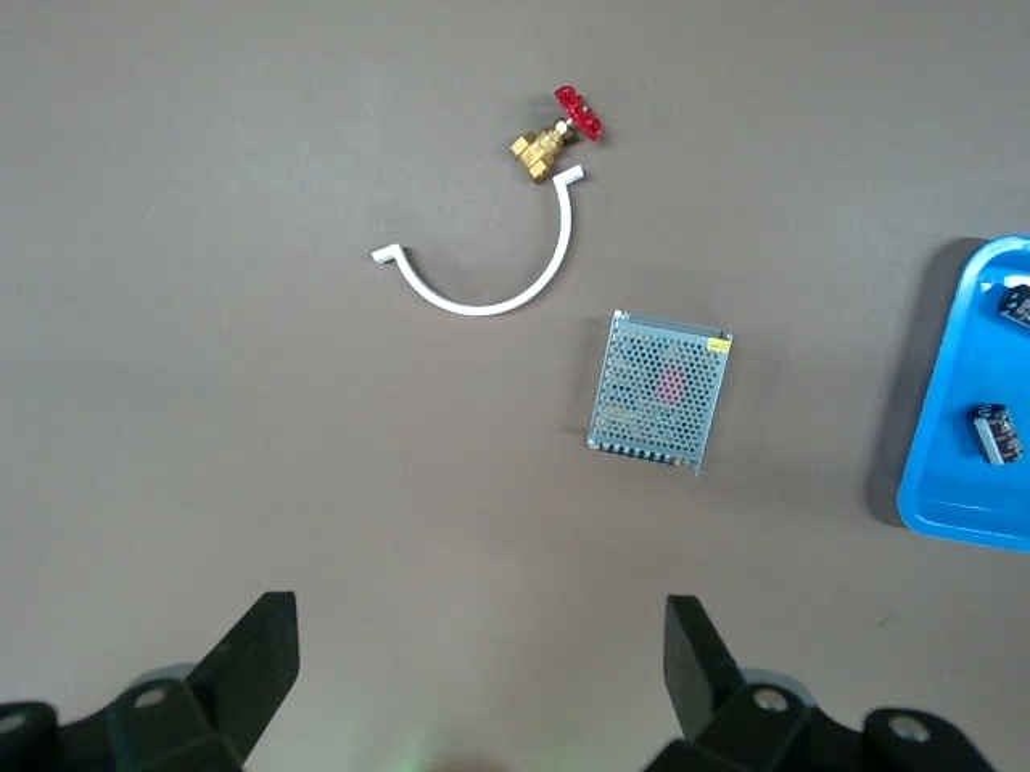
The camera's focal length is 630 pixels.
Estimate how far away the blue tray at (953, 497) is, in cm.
55.7
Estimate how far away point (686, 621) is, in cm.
13.2
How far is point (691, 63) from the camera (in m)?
0.518
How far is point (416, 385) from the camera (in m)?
0.596
